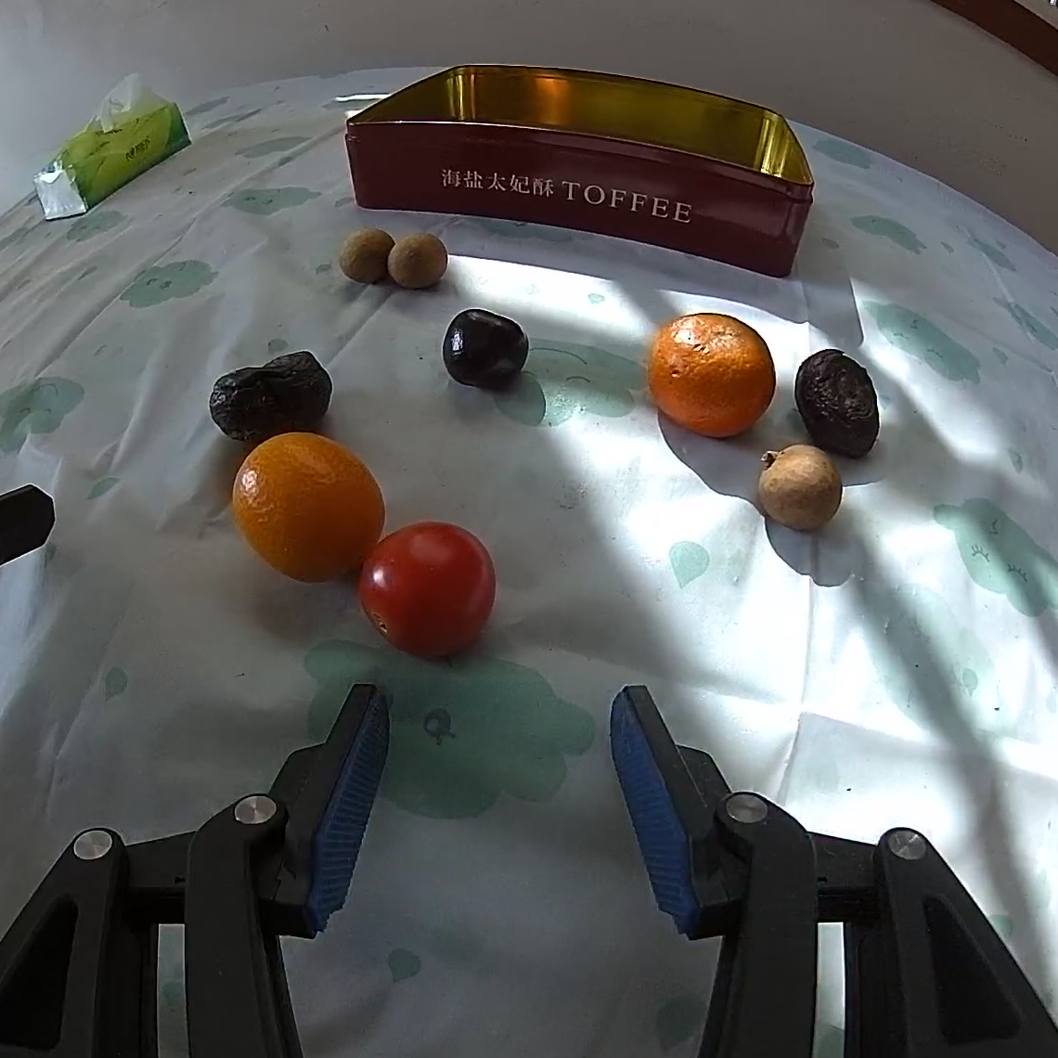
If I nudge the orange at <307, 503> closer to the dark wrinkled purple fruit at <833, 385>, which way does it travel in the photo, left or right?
right
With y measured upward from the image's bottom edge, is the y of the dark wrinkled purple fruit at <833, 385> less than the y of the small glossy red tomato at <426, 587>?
no
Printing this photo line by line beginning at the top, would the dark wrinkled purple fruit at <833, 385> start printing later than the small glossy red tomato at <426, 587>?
no
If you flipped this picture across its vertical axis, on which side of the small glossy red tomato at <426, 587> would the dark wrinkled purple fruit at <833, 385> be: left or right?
left
